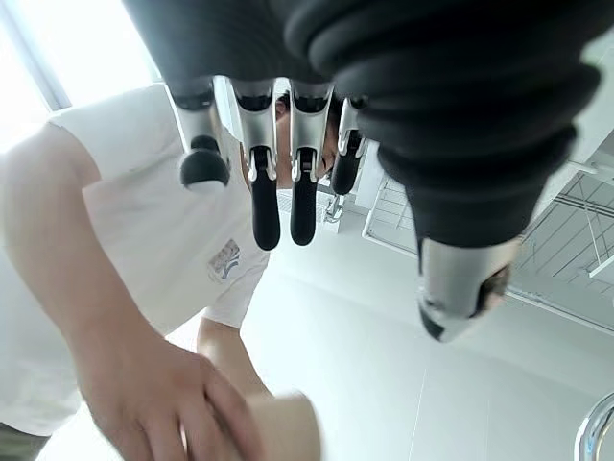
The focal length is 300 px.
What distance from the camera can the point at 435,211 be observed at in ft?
0.278

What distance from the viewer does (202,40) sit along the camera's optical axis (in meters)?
0.076

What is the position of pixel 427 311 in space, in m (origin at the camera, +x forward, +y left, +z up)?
(0.121, -0.046, -0.026)

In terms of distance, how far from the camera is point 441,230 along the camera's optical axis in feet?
0.279

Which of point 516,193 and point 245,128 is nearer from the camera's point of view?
point 516,193

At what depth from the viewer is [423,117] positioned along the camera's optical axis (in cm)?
7.2

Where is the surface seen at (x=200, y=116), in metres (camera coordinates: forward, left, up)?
(0.129, 0.048, 0.056)

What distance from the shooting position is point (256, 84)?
0.123 metres

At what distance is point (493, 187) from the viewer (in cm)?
8.1

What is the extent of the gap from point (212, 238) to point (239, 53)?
558 mm

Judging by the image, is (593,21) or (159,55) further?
(159,55)

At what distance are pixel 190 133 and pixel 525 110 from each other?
124mm

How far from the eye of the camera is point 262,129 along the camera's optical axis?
0.158m

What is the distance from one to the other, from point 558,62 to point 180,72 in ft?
0.301

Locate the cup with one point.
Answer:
(284,427)

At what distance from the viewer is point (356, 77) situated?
0.216 ft

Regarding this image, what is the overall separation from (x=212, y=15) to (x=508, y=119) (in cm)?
7.2

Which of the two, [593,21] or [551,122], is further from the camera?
[551,122]
